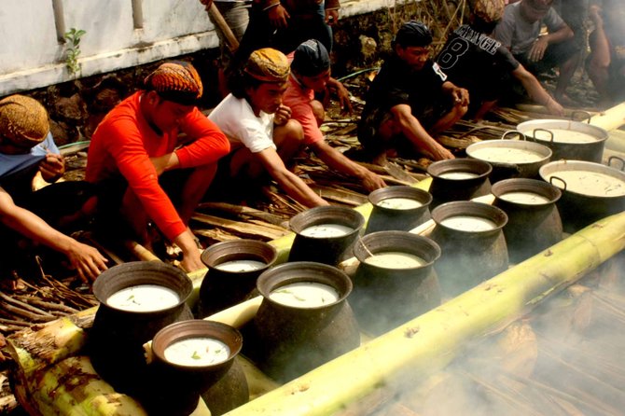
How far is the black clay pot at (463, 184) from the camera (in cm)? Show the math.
Endpoints: (427, 170), (492, 170)
True size ≈ 36.7 cm
Size in the image = 492 − 427 = 65 px
Focal length ≈ 680 px
Depth = focal length × true size / size in the image = 680 × 36.7 / 65 = 383.9 cm
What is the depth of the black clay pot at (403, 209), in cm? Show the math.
Endpoints: (368, 199), (432, 199)
True size ≈ 33.0 cm
Size in the image = 432 − 368 = 64 px
Depth = focal length × true size / size in the image = 680 × 33.0 / 64 = 350.6 cm
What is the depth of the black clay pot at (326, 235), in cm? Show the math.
Endpoints: (289, 223), (364, 223)
True size ≈ 35.3 cm
Size in the image = 364 − 289 = 75 px
Depth = focal length × true size / size in the image = 680 × 35.3 / 75 = 320.1 cm
